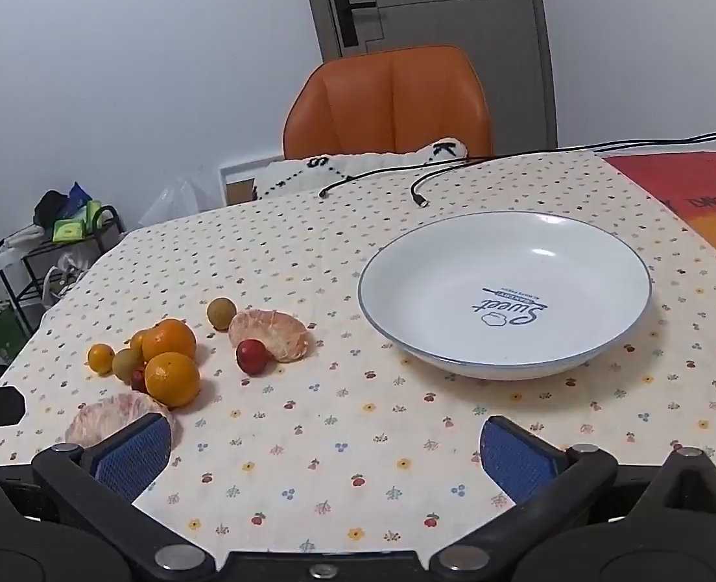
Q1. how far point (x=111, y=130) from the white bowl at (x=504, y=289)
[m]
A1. 1.88 metres.

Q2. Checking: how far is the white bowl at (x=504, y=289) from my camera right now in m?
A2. 0.36 metres.

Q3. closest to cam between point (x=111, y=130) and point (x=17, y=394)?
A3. Point (x=17, y=394).

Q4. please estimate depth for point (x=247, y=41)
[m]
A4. 1.61 metres.

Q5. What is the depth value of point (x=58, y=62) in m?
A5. 1.56 metres.

